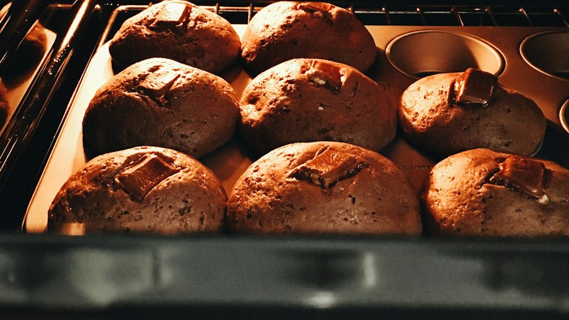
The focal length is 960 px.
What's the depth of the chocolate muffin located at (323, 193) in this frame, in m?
0.428 meters.
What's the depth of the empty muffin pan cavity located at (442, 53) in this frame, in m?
0.559 meters.
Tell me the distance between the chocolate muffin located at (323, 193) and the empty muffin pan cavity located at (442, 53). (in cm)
16.6 centimeters.
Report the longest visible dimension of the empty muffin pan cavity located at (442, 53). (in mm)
68 millimeters.
